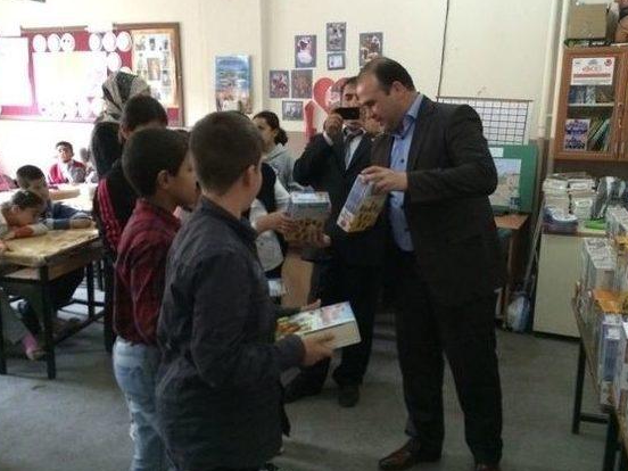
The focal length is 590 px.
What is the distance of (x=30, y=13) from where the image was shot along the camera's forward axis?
19.3 feet

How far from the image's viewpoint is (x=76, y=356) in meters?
3.48

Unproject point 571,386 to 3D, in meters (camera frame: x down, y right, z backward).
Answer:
(0.78, 1.34, -3.03)

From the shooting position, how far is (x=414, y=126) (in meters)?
1.98

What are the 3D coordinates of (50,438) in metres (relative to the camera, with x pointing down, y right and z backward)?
(0.88, -1.14, -2.60)

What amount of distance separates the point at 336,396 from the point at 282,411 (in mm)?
1493

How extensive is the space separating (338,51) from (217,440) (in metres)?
4.00

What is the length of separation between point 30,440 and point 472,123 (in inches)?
88.4

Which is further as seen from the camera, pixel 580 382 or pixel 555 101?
pixel 555 101

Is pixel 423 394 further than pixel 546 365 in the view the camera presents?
No

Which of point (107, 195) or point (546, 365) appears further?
point (546, 365)

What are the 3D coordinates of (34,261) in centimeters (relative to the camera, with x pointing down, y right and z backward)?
(13, -139, -301)

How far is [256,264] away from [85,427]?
191cm

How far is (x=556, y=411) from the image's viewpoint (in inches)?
109

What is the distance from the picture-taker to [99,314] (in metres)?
3.98

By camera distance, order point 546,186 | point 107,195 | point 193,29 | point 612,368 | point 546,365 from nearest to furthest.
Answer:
point 612,368 → point 107,195 → point 546,365 → point 546,186 → point 193,29

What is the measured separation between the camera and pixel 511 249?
12.4 ft

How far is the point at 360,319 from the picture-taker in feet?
9.38

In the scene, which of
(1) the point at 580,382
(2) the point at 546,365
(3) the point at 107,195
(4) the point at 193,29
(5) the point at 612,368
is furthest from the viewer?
(4) the point at 193,29

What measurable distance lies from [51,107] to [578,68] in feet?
15.8

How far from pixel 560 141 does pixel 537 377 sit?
1.63 metres

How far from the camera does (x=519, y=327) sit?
3.77m

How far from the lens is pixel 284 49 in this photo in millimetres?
4924
